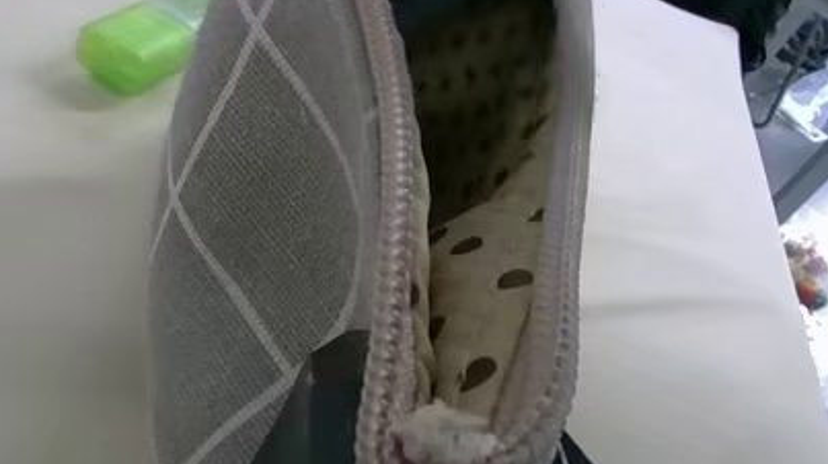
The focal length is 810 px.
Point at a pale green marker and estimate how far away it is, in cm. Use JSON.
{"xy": [146, 31], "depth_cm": 29.4}
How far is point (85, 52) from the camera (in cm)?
29.0
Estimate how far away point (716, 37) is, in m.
0.594
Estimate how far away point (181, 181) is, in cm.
14.3
